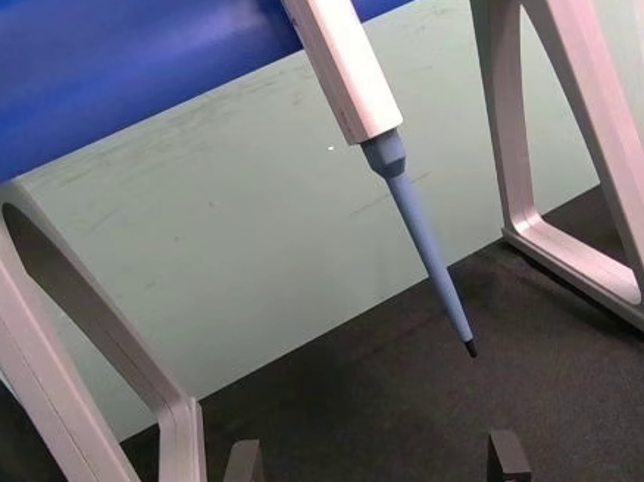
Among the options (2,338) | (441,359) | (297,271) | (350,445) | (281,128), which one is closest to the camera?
(2,338)

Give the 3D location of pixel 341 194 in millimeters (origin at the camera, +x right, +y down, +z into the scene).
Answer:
(25, -57, 717)

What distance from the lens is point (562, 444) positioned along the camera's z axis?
26.4 cm

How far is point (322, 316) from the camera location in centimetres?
76.0

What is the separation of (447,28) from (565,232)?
380 mm

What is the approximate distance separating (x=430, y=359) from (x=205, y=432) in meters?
0.158

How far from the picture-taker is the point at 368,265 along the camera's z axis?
757mm

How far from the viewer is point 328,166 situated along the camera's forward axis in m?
0.703

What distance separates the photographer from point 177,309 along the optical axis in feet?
2.300

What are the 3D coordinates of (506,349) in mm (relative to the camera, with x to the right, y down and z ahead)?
(106, 62, 329)

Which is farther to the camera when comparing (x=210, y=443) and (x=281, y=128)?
(x=281, y=128)

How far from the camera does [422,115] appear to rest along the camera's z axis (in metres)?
0.715

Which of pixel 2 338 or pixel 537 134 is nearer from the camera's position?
pixel 2 338

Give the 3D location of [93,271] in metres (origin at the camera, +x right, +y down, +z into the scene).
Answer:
(-0.253, 0.033, 0.658)

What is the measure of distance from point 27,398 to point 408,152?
560 millimetres

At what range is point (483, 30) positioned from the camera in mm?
325

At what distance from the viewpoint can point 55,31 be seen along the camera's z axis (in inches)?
9.33

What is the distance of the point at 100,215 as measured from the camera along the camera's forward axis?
0.641 m

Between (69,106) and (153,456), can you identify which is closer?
(69,106)

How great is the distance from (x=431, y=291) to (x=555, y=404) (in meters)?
0.147

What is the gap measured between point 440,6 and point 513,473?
641 mm

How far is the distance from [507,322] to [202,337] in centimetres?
45.9

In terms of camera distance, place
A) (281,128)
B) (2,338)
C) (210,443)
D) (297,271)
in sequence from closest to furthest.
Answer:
(2,338)
(210,443)
(281,128)
(297,271)
